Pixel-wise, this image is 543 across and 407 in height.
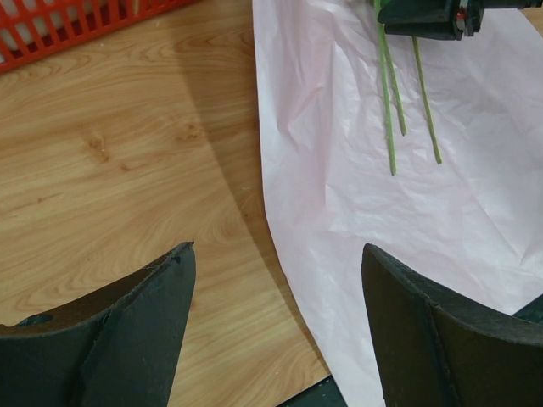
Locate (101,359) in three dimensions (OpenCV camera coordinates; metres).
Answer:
(-0.033, 0.030, 0.070)

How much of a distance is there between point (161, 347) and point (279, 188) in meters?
0.237

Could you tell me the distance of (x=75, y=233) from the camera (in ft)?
1.072

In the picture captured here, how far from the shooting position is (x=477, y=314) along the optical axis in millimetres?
79

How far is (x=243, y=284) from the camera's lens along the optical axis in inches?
13.66

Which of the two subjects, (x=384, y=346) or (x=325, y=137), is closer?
(x=384, y=346)

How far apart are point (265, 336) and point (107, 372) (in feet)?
0.922

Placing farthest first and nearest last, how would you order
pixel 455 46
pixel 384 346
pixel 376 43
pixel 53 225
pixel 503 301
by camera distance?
pixel 455 46
pixel 376 43
pixel 503 301
pixel 53 225
pixel 384 346

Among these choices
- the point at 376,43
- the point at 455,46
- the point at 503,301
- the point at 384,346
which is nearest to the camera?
the point at 384,346

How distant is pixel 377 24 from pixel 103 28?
0.326 metres

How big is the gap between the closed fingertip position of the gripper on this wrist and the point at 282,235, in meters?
0.194

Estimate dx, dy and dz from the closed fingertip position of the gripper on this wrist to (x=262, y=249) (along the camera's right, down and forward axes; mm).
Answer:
(-11, 26, 212)

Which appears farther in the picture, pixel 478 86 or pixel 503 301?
pixel 478 86

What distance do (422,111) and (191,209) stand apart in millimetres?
308

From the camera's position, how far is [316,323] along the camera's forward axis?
0.343 metres

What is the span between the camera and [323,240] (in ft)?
1.229

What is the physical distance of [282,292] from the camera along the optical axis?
35.3cm

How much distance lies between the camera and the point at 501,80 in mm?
498

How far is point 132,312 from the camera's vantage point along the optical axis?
85 millimetres

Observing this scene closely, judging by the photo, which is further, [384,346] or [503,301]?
[503,301]

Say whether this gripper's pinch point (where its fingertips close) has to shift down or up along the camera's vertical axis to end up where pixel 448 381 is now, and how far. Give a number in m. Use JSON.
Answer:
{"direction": "down", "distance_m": 0.017}

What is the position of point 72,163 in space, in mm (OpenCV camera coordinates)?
(-185, -37, 344)

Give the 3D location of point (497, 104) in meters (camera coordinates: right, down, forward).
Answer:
(0.301, -0.132, 0.477)

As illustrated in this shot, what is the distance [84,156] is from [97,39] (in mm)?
131

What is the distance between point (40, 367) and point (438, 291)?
0.290 feet

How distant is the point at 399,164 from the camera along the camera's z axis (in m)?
0.426

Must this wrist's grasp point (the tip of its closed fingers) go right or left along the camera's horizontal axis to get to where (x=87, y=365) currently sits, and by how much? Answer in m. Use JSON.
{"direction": "left", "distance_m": 0.035}
